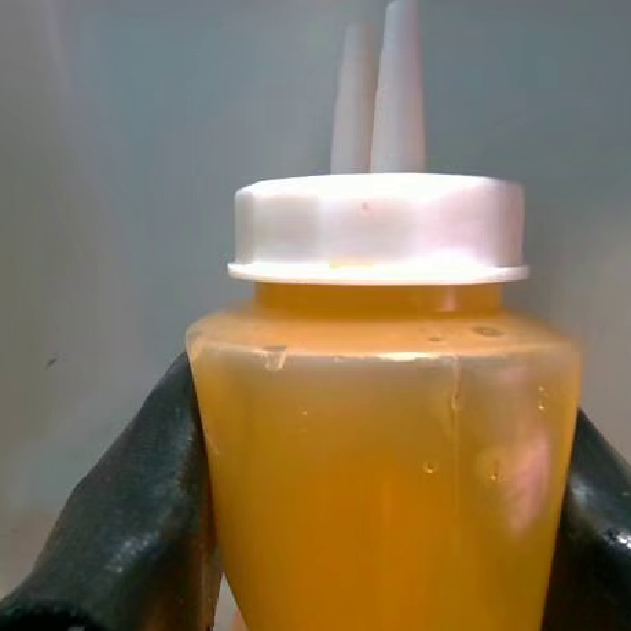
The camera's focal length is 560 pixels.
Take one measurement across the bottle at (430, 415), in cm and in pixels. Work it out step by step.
Physical size ≈ 4.4 cm
Endpoints: (201, 415), (576, 415)
Apparent size = 576 - 201 = 375 px
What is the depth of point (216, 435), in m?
0.064
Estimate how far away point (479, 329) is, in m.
0.065
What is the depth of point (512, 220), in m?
0.073
